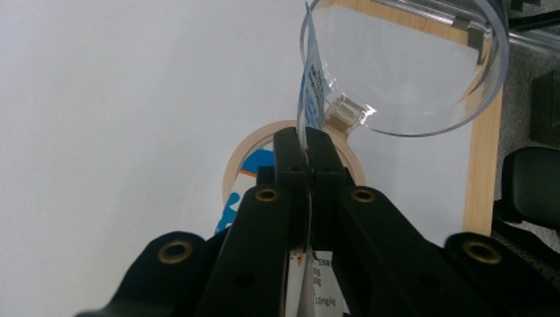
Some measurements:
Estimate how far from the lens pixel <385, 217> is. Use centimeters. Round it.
The depth is 7 cm.
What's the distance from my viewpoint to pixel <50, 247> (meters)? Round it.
I'd estimate 0.22 m.
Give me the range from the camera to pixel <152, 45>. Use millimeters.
Its depth is about 263 mm.
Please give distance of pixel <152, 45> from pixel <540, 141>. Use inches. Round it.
Around 52 in.
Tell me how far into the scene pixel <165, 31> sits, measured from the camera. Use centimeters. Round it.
Close to 27 cm.
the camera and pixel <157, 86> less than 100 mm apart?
no
